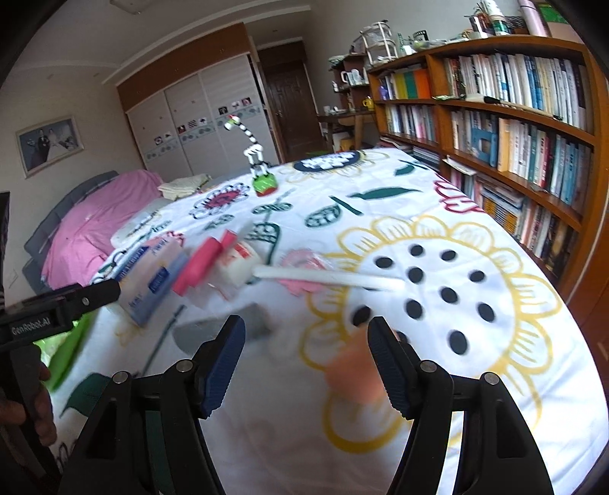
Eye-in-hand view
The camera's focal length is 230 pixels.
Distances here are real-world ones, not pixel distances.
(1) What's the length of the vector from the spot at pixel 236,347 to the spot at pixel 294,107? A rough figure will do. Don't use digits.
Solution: five hundred forty-two centimetres
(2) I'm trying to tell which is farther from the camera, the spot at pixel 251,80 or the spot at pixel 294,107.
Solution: the spot at pixel 294,107
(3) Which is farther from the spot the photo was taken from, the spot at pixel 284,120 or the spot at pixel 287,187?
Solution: the spot at pixel 284,120
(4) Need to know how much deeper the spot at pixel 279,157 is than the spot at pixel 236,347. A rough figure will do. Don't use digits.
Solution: three hundred thirty-eight centimetres
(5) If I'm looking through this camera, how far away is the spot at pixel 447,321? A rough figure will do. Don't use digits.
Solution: fifteen centimetres
